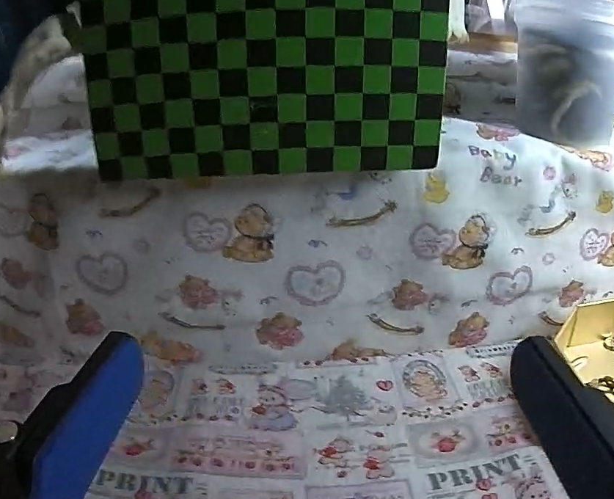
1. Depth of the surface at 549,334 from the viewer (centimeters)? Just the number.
31.1
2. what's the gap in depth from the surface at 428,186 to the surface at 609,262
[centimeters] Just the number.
4.2
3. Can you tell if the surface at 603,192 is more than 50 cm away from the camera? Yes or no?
no
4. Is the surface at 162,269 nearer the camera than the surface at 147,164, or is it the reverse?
surface at 147,164
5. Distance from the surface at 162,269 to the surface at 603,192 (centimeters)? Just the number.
28.8
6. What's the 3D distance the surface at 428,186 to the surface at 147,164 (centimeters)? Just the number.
15.1
